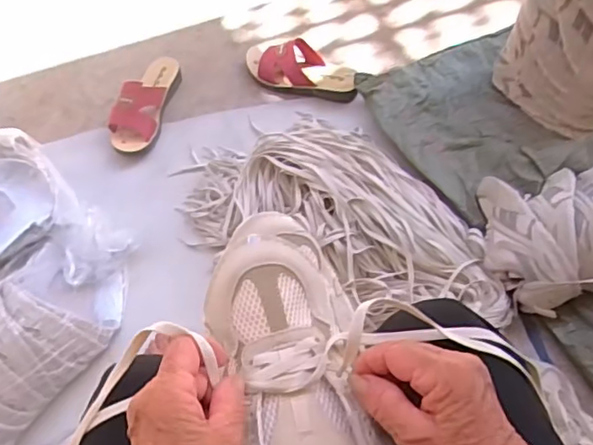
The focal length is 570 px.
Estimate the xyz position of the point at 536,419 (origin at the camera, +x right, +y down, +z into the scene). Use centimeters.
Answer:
(16.6, 13.7, 40.6)

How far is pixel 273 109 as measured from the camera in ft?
3.539

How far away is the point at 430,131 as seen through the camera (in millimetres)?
993

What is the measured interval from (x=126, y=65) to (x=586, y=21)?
0.868 metres

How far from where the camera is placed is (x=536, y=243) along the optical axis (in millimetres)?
791

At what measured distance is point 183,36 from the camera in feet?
4.011

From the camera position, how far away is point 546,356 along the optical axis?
2.780ft

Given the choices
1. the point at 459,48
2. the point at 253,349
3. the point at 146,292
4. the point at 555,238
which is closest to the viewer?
the point at 253,349

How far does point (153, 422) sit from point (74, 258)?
600 millimetres

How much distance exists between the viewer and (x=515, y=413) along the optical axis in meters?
0.408

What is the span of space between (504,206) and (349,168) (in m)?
0.234

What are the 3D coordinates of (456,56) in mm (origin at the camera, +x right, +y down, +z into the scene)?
(313, -328, 1139)

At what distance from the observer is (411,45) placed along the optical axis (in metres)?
1.182

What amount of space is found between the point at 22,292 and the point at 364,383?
0.571m

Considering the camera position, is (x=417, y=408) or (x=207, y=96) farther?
(x=207, y=96)

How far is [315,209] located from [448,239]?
0.202m

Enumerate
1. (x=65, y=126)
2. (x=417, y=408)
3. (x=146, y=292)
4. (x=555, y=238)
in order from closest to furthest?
(x=417, y=408), (x=555, y=238), (x=146, y=292), (x=65, y=126)

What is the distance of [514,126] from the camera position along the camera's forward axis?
3.451 ft

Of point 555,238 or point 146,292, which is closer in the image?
point 555,238

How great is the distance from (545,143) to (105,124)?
0.795m

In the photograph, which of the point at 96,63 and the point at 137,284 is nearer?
the point at 137,284

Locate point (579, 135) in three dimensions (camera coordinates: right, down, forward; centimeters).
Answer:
(49.0, -15.2, 102.0)

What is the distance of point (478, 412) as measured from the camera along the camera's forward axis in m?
0.314
